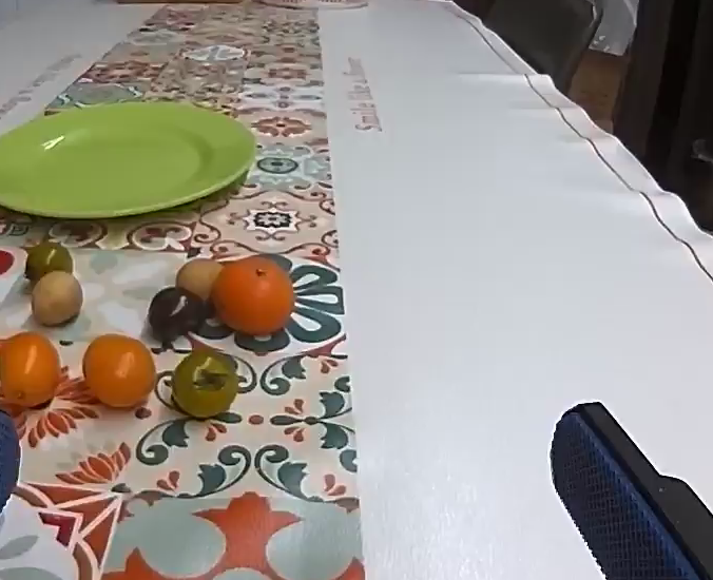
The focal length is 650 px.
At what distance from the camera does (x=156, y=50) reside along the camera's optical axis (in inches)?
31.84

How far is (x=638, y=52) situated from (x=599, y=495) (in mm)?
2175

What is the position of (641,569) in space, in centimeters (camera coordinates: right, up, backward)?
(4.1, -4.1, -8.1)

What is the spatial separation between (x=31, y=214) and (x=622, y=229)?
0.427 metres

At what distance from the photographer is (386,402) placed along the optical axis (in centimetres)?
29.5

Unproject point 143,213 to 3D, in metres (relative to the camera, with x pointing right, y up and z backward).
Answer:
(-0.131, 0.046, -0.386)

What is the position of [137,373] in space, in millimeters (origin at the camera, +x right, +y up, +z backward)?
(-91, -37, -263)

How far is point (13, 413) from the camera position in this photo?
26.0 centimetres

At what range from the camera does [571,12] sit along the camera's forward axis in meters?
0.801

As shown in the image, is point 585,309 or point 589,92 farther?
point 589,92

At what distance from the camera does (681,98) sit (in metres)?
1.921

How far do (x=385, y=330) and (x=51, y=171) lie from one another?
292mm

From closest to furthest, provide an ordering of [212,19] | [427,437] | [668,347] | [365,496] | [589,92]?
[365,496], [427,437], [668,347], [212,19], [589,92]

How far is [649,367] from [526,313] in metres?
0.077

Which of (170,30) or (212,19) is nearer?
(170,30)

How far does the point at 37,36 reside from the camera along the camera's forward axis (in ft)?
2.885

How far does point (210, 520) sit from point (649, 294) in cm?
29.6

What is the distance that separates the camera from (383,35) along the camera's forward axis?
0.946m

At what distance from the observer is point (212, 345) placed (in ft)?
1.038

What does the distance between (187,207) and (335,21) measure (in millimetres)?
706

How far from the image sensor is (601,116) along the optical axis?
2061 millimetres

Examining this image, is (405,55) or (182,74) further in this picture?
(405,55)

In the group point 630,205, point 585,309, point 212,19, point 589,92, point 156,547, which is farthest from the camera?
point 589,92
